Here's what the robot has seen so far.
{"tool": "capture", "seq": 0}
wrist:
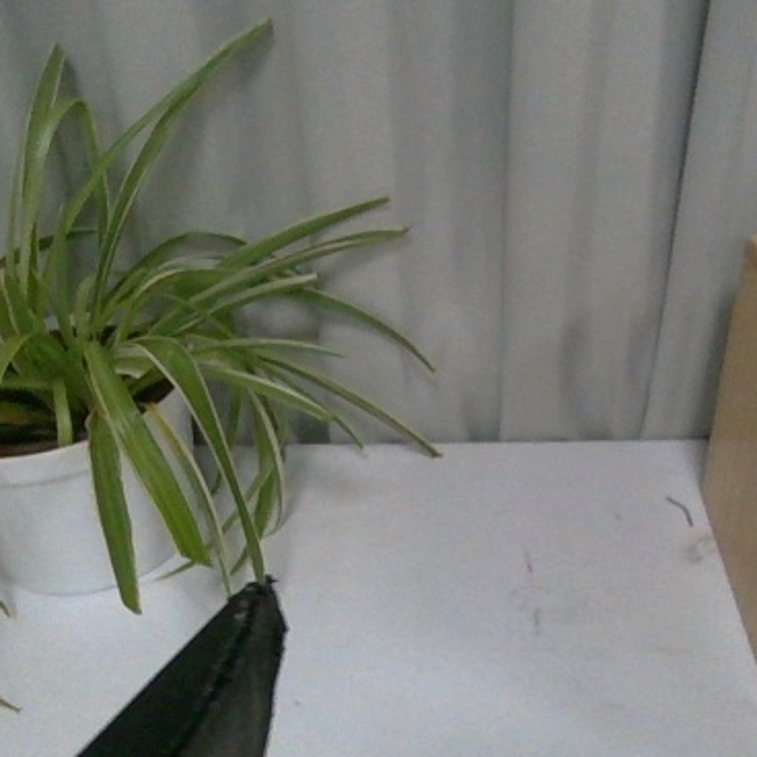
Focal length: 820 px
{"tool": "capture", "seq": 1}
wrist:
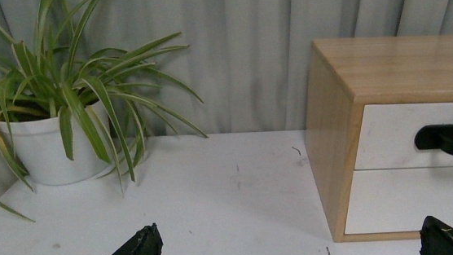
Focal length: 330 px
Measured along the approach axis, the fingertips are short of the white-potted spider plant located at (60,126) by 292 millimetres.
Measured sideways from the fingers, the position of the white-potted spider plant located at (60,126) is 250 millimetres to the left.
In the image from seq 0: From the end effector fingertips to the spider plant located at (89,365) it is 412 millimetres.
